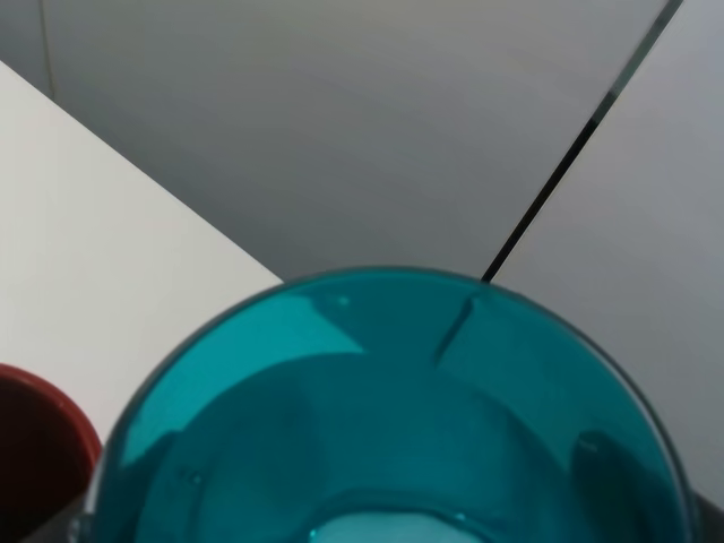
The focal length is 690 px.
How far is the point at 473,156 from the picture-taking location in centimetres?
37.0

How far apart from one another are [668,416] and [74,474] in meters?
0.316

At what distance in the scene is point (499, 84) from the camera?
0.341 meters

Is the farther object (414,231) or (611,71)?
(414,231)

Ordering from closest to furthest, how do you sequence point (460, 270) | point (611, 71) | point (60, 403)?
point (60, 403)
point (611, 71)
point (460, 270)

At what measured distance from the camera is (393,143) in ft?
1.303

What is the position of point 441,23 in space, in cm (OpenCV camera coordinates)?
(3.8, -12.4, 34.4)

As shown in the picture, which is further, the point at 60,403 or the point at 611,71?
the point at 611,71

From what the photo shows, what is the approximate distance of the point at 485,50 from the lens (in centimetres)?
33.7

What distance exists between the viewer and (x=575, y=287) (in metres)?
0.374

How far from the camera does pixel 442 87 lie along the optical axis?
0.360m

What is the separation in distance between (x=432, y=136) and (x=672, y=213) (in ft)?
0.423

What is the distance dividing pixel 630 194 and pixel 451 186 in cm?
9.8

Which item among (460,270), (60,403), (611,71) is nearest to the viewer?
(60,403)

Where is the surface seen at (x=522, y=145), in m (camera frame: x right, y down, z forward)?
(0.079, -0.065, 0.349)

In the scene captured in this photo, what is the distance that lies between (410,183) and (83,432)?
0.867 ft

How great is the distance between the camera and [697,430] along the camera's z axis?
37.8 cm

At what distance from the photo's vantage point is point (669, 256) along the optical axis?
33.2 centimetres

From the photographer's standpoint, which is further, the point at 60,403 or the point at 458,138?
the point at 458,138

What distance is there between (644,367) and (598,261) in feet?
0.221

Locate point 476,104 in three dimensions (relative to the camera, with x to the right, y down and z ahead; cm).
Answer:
(5.7, -8.6, 35.3)

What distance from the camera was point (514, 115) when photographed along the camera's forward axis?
1.128 ft

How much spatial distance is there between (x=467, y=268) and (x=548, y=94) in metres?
0.122
